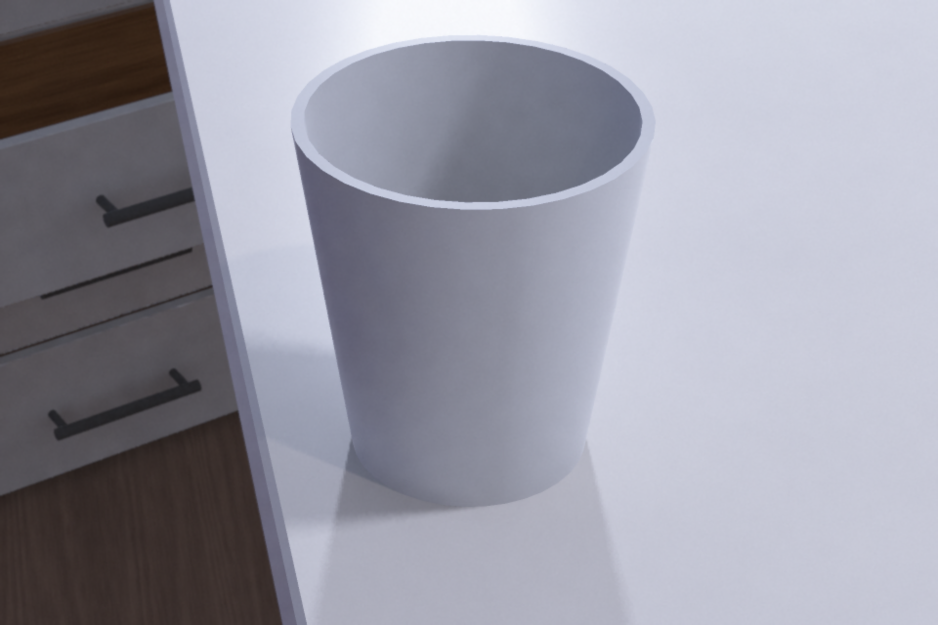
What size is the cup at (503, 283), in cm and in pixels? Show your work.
Physical span: about 11.2 cm
Endpoints: (455, 35), (544, 489)
Apparent span = sqrt((544 - 455)^2 + (489 - 35)^2) = 463 px
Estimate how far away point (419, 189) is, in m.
0.566
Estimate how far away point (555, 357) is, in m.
0.521
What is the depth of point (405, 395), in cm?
52.5
